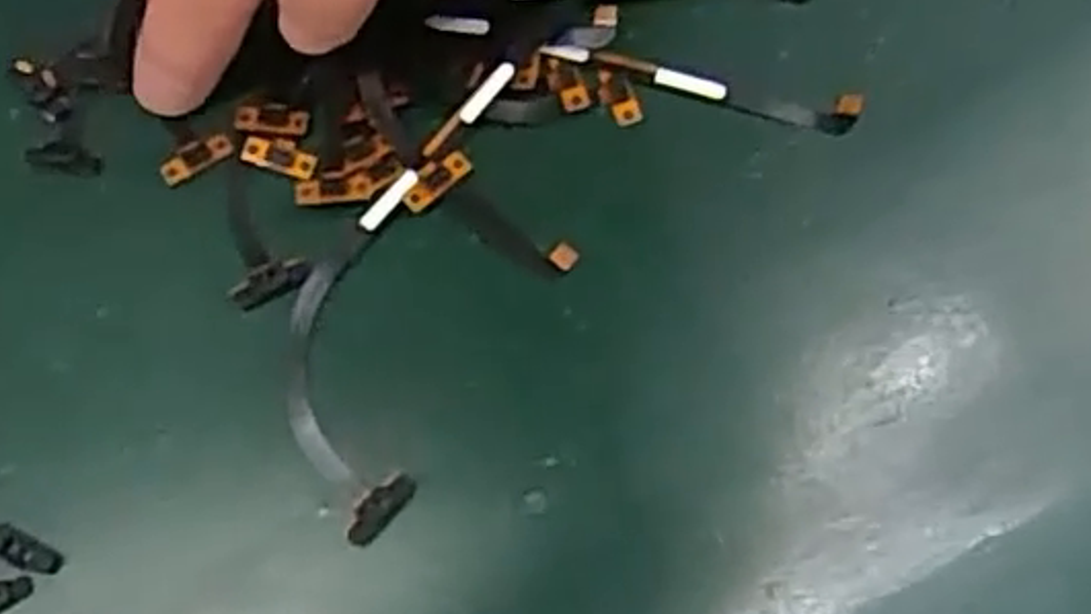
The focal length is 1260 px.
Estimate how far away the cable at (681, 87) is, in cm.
18.7
